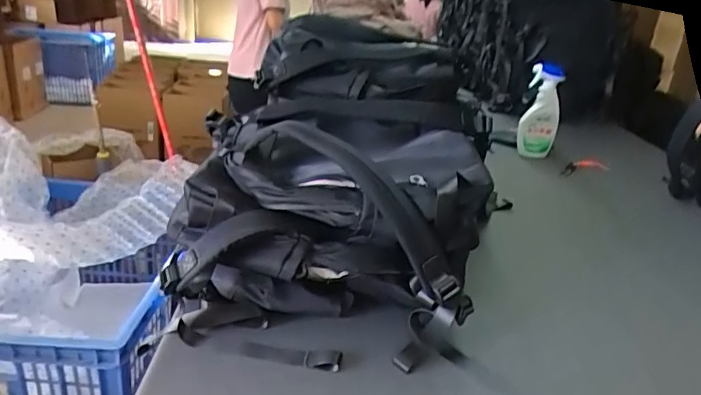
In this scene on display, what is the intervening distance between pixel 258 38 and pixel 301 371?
5.344 ft

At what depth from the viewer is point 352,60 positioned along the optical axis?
91.9 centimetres

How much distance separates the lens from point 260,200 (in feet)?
2.36

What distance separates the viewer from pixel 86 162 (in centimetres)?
262.5

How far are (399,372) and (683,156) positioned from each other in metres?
0.97

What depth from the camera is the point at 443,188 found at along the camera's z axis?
26.56 inches

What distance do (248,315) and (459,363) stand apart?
29.1cm

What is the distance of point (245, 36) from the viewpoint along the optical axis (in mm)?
2032

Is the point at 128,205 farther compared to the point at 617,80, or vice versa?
the point at 128,205

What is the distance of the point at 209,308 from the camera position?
2.472ft

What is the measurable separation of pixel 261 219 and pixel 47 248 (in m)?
1.17

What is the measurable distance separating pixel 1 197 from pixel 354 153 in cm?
171.2

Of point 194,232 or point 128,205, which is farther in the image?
point 128,205

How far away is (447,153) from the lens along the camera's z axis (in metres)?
0.79

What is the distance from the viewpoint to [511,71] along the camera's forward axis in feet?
6.19

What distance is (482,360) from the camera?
73.7cm

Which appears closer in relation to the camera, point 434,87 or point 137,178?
point 434,87

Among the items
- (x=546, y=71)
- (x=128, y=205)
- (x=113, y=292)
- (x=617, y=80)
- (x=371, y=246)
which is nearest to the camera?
(x=371, y=246)

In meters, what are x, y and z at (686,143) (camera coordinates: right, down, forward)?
(0.766, -0.123, 1.251)

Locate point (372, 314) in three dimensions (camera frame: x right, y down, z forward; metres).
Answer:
(0.032, 0.168, 0.791)

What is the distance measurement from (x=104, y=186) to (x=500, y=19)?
163.9 cm

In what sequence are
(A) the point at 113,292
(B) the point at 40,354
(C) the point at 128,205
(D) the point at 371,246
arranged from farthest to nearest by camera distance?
(A) the point at 113,292
(C) the point at 128,205
(B) the point at 40,354
(D) the point at 371,246

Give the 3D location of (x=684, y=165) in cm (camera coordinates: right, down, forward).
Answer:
(77.7, -7.4, 127.4)
